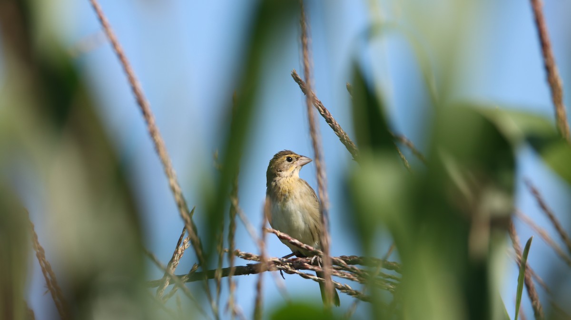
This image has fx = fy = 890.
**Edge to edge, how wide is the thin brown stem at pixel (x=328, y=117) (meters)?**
0.005

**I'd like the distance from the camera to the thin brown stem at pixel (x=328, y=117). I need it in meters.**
0.794

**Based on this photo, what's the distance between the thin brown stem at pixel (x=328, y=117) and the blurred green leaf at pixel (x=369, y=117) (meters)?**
0.165

